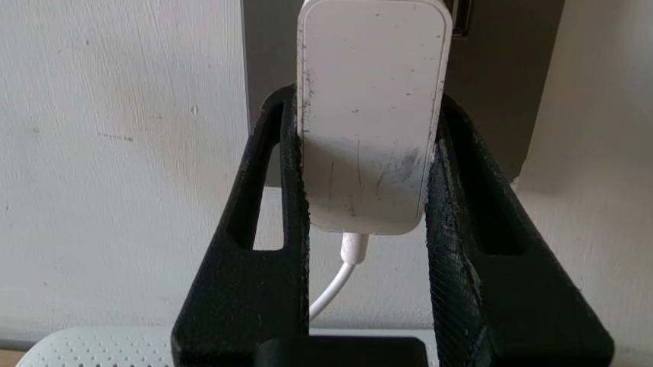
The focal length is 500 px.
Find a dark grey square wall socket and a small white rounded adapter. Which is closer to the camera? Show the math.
Dark grey square wall socket: pixel (514, 34), depth ≈ 14.2 cm
Small white rounded adapter: pixel (373, 87), depth ≈ 10.5 cm
Compare the depths: 10.5 < 14.2
Closer: small white rounded adapter
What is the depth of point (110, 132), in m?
0.184
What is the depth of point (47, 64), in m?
0.175
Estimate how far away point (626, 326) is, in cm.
19.3
